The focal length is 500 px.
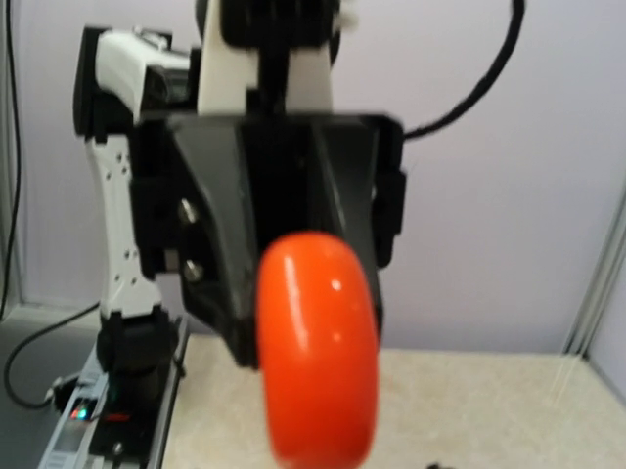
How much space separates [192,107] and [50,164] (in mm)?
533

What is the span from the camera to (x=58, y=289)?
0.776 metres

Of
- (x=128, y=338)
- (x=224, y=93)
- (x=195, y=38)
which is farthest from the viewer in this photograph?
(x=195, y=38)

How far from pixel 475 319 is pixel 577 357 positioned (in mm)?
217

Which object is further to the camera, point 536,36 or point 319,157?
point 536,36

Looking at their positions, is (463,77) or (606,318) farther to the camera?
(606,318)

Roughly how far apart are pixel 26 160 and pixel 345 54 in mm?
497

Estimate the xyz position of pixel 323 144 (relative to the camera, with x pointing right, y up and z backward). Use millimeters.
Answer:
(5, 28, -150)

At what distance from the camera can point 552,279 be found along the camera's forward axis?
2.796ft

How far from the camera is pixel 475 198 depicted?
77.6 cm

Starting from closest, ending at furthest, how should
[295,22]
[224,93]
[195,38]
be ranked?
[295,22]
[224,93]
[195,38]

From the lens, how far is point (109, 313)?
1.627 ft

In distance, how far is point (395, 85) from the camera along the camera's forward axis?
0.697 metres

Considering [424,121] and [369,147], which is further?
[424,121]

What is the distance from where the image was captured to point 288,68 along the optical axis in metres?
0.173

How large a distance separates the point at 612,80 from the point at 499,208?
0.287m

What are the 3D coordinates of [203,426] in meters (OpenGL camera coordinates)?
(-0.129, -0.237, -0.588)

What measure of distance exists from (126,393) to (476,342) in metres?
0.618

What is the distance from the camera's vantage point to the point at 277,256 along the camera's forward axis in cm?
9.4

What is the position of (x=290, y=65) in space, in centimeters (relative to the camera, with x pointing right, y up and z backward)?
(-0.6, 6.1, -17.3)

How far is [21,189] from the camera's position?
705 mm

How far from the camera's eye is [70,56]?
641 mm

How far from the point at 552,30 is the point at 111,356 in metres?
0.752
